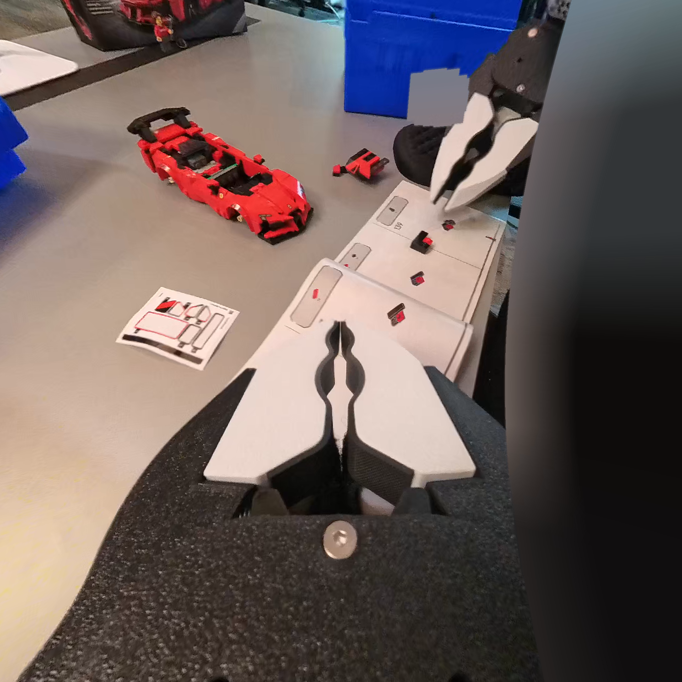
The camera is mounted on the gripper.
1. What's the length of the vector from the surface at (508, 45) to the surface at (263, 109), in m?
Straight line: 0.303 m.
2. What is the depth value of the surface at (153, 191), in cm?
Approximately 28.2 cm.
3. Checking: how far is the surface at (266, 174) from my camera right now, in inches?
Somewhere near 10.8 in.
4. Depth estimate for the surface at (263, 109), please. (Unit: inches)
I'd estimate 15.6 in.
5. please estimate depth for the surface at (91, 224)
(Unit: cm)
The camera is 25.0 cm from the surface at (91, 224).
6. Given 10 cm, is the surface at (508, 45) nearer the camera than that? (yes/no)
No.
